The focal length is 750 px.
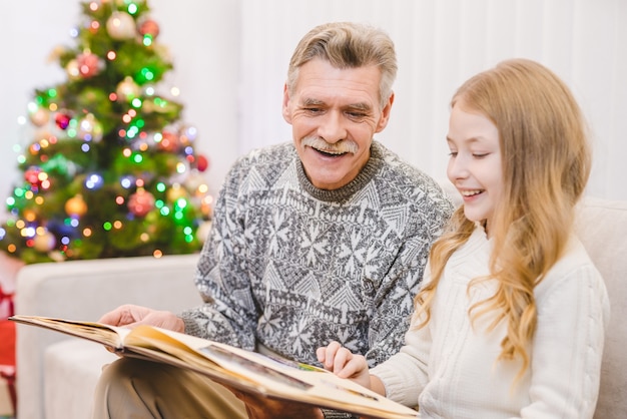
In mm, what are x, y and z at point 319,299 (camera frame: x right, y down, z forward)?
(12, 195, 1622)

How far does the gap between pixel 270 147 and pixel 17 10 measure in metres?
2.19

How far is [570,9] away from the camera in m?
2.14

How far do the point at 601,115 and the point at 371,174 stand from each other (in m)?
0.80

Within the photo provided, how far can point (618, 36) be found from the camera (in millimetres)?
1996

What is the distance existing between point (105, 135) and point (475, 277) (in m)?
2.21

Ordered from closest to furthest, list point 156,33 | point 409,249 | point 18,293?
point 409,249, point 18,293, point 156,33

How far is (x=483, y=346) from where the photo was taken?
1129mm

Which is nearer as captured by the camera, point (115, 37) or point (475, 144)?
point (475, 144)

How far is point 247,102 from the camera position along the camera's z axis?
12.4ft

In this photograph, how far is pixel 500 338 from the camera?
1.12 meters

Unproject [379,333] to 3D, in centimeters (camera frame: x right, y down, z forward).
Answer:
(14, 26, 154)

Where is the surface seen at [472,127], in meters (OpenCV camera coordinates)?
(0.25, -0.13, 1.15)

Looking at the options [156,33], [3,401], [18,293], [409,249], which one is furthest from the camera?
[156,33]

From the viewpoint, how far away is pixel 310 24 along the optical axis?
317cm

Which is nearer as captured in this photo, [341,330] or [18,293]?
[341,330]

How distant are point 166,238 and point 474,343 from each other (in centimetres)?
211

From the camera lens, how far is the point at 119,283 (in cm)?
226

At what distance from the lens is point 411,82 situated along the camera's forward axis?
265 centimetres

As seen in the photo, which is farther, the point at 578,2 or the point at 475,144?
the point at 578,2

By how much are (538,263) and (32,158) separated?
245 cm

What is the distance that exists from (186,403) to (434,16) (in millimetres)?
1690

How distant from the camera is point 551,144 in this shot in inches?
44.0
